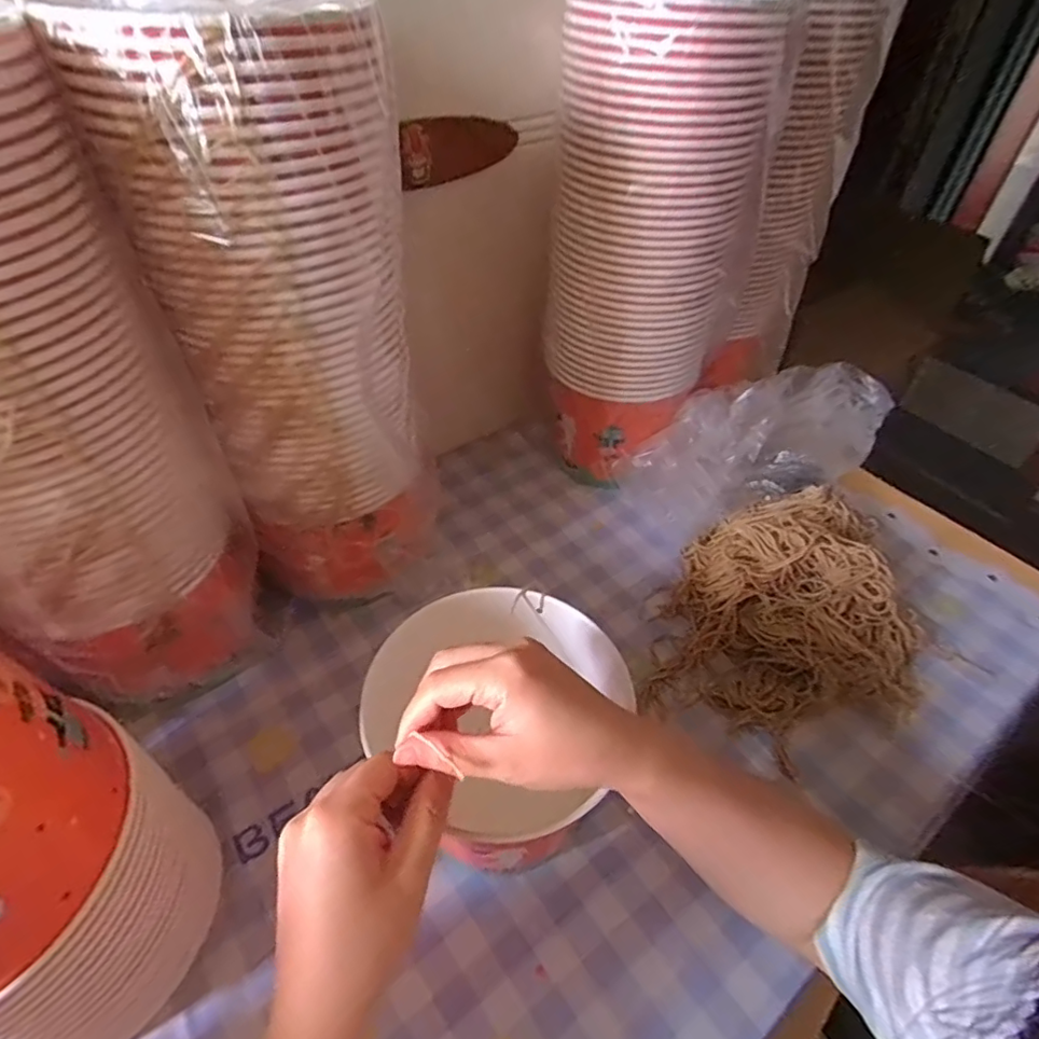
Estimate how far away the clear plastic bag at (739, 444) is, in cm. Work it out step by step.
Endpoints: (622, 501), (886, 389)
Physical span ≈ 31.1 cm
Span in pixels = √((886 - 622)² + (501 - 389)²) = 287 px
Focal length ≈ 600 px
Distance = focal length · physical span / span in pixels = 600 · 31.1 / 287 = 65.0 cm
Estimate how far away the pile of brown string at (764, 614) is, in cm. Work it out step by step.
Endpoints: (792, 492), (792, 777)
Physical span ≈ 25.7 cm
Span in pixels = 777 - 492 = 285 px
Distance = focal length · physical span / span in pixels = 600 · 25.7 / 285 = 54.1 cm
